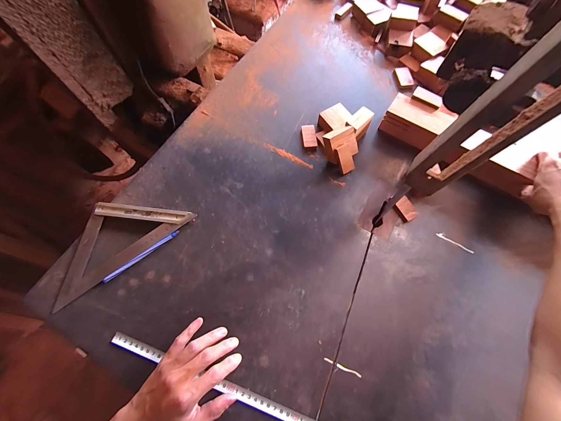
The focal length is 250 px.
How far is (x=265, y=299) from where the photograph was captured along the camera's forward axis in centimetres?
42.3

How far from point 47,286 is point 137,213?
177 mm

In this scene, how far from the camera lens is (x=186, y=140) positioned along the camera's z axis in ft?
1.793

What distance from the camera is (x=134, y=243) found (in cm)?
45.1

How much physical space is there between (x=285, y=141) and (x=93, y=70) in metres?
0.458

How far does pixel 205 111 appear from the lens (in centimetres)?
57.1

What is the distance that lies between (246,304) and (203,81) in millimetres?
801

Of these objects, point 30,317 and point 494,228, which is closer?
point 494,228

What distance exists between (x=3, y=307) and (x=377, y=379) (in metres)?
1.319

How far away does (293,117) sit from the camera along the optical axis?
0.564 meters

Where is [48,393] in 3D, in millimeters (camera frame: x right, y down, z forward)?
(-927, 731, 1033)

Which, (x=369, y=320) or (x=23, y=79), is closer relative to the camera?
(x=369, y=320)

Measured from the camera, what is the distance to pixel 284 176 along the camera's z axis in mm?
512

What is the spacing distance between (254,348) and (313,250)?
183mm

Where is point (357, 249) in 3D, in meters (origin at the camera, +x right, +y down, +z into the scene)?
(0.137, 0.070, 0.452)

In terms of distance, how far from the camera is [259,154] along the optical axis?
529 millimetres

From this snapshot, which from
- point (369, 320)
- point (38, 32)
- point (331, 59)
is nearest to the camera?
point (369, 320)

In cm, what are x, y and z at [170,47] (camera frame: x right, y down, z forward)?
(-25.6, -38.0, 59.6)

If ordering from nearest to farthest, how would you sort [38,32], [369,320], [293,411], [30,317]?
1. [293,411]
2. [369,320]
3. [38,32]
4. [30,317]

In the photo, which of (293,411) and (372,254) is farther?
(372,254)

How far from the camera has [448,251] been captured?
1.458 ft

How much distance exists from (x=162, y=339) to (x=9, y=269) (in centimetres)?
104.4

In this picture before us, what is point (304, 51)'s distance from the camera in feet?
2.106
